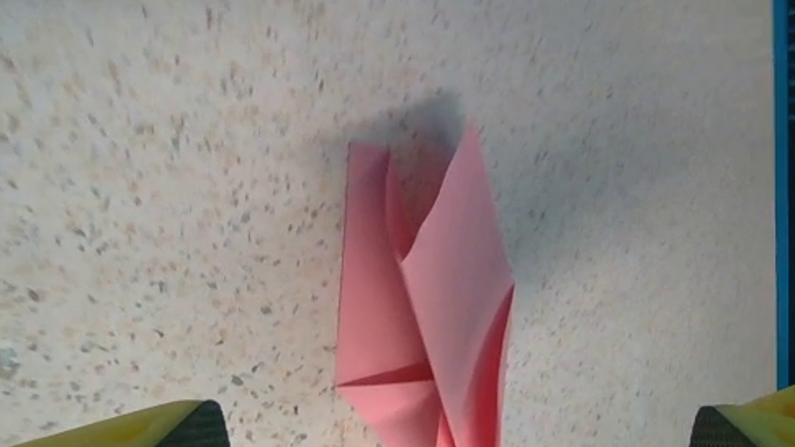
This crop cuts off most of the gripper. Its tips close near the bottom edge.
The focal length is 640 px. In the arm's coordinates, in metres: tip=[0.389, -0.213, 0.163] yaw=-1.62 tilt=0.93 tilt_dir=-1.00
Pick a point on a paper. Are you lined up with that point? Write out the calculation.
Paper: at (427, 292)
Going straight down, the gripper lands at: (104, 314)
Offset right in the image: about 0.114 m
Offset up in the image: about -0.001 m
Image right, in the arm's axes = (cos(yaw), sin(yaw)) = (cos(-1.62), sin(-1.62)) = (-0.049, -0.999)
Image up, in the arm's axes = (-sin(yaw), cos(yaw)) = (0.999, -0.049)
Move = offset right * image right + offset up * image up = 0.114 * (-0.049, -0.999) + (-0.001) * (0.999, -0.049) = (-0.007, -0.114) m
Target = tip + move = (0.389, -0.213) + (-0.007, -0.114) = (0.382, -0.327) m
Length of the move = sqrt((-0.007)^2 + (-0.114)^2) = 0.114 m
Lined up (within 0.02 m)? 0.114 >= 0.02, so no
